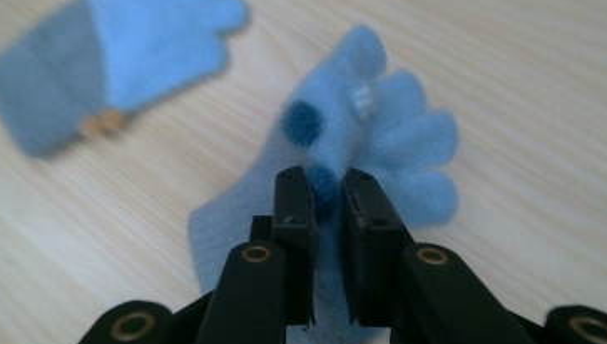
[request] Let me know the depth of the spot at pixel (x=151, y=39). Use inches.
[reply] 6.9 in
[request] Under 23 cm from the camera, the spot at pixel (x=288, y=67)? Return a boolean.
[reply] True
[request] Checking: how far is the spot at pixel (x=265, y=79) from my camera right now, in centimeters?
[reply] 18.4 cm
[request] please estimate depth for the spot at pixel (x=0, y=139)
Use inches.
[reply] 6.8 in
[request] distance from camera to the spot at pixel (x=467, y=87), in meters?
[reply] 0.185 m
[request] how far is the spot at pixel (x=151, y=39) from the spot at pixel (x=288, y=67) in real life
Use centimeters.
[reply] 7.0 cm
